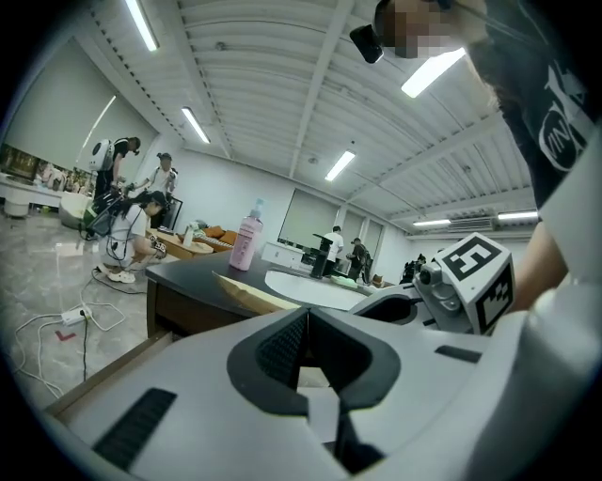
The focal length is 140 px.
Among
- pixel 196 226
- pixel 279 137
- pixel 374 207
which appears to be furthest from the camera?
pixel 374 207

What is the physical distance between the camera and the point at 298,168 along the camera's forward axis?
368.9cm

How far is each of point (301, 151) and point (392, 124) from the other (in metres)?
1.96

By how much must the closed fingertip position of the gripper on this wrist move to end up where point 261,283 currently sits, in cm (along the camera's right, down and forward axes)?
(-9.2, 3.7, 18.1)

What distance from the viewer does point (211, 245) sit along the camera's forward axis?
10.187 feet

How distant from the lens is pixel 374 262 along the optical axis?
14.545 ft

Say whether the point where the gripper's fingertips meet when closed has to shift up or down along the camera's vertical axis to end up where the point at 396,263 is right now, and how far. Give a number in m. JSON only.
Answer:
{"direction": "down", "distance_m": 0.759}

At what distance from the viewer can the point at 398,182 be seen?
281.4cm

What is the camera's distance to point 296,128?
2.26 m

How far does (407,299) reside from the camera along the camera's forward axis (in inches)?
5.20

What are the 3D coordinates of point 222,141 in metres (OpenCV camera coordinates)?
(-1.962, -2.465, 2.864)

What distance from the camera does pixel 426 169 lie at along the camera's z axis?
2044 millimetres

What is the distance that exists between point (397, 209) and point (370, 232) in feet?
3.87

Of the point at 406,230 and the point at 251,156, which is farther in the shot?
the point at 406,230

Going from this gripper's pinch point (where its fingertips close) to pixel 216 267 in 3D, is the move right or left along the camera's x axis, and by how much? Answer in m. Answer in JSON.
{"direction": "left", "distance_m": 0.197}

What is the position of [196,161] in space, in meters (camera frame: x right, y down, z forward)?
(-3.222, -2.434, 3.458)

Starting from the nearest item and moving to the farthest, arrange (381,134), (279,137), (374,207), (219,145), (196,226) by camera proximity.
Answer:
(196,226) < (381,134) < (279,137) < (219,145) < (374,207)

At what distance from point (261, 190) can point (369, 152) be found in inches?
117.08

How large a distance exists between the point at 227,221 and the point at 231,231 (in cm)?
38.6

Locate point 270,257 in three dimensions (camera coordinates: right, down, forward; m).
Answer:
(-0.786, 0.440, 3.539)

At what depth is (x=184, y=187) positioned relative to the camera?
11.191 ft

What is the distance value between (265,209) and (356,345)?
166.80 inches

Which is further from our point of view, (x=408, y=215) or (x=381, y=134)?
(x=408, y=215)

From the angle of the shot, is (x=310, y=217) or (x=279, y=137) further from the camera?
(x=310, y=217)

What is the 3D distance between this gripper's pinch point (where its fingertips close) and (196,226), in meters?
1.89

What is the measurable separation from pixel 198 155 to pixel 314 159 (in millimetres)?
3669

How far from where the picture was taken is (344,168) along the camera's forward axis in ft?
10.07
